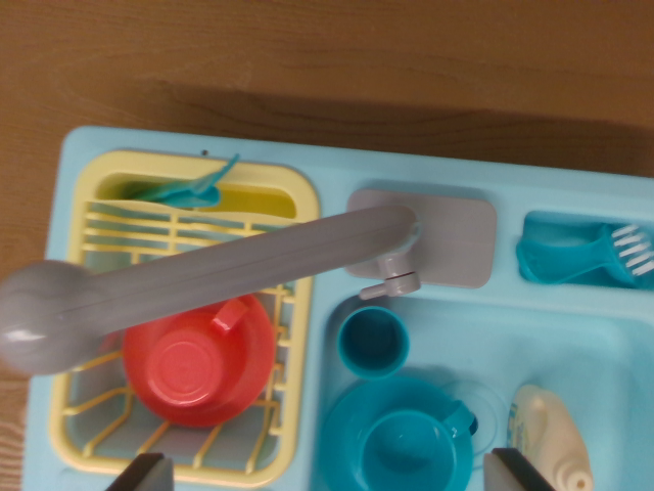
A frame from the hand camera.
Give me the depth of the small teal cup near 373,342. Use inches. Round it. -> 16in
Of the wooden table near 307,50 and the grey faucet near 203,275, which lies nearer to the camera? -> The grey faucet
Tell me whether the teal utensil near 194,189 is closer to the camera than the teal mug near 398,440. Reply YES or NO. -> YES
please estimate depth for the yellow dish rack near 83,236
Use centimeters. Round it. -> 36cm
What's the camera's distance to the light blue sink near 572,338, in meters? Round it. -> 0.42m
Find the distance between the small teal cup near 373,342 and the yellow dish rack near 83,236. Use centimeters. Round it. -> 19cm
